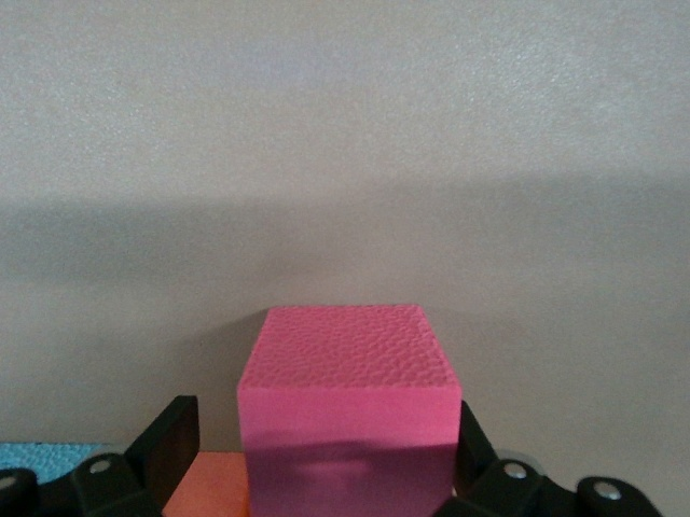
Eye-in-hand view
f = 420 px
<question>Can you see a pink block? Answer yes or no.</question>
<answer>yes</answer>
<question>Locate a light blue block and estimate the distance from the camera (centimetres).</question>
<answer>(43, 455), 16.9 cm</answer>
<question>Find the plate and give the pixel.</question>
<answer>No plate in view, so I can't say.</answer>
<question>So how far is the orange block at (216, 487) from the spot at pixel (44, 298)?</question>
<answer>9.9 cm</answer>
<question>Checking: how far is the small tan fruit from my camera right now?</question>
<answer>I don't see any small tan fruit in this image.</answer>
